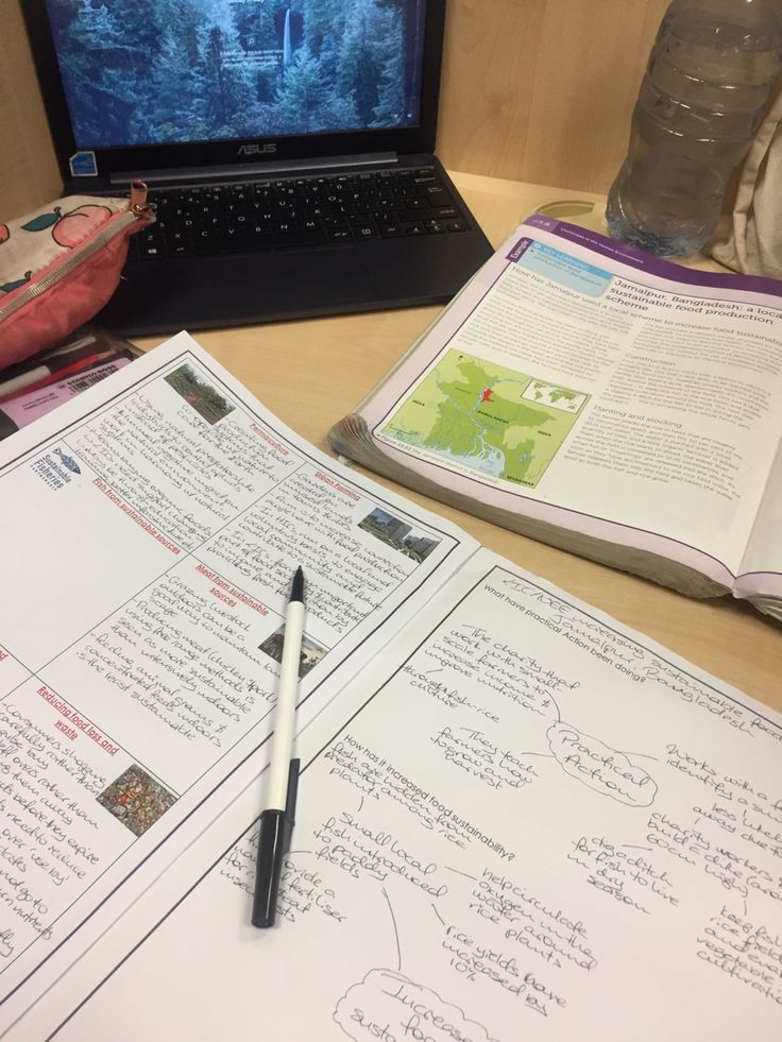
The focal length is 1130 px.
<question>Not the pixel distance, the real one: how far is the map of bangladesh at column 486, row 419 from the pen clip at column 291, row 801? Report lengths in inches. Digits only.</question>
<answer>9.7</answer>
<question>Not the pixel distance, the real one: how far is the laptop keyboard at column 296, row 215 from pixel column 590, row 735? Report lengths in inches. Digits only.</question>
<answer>16.2</answer>
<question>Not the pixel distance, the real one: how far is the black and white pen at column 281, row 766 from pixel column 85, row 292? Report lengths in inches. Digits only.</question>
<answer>12.2</answer>
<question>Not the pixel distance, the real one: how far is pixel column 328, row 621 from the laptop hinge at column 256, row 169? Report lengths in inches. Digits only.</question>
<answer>15.0</answer>
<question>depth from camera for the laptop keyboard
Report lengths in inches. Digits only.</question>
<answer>29.3</answer>
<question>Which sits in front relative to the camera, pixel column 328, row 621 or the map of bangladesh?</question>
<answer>pixel column 328, row 621</answer>
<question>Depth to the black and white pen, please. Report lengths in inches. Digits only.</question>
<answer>18.8</answer>
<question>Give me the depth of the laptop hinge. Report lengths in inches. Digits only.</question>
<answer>30.5</answer>
